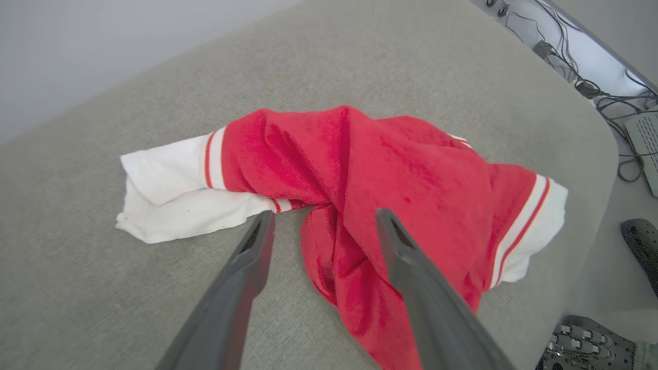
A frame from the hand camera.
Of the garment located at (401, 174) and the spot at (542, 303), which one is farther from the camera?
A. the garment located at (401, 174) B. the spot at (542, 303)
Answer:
B
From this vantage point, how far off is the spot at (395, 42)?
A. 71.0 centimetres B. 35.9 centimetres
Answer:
B
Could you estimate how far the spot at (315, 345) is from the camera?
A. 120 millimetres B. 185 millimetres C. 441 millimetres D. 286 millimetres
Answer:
B
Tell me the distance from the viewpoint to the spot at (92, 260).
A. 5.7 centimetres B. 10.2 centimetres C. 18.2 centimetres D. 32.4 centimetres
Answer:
C
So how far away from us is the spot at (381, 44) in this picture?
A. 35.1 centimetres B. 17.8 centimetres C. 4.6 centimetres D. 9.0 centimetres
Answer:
A
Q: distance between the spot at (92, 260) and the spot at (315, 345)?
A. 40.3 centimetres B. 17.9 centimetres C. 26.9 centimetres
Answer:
B
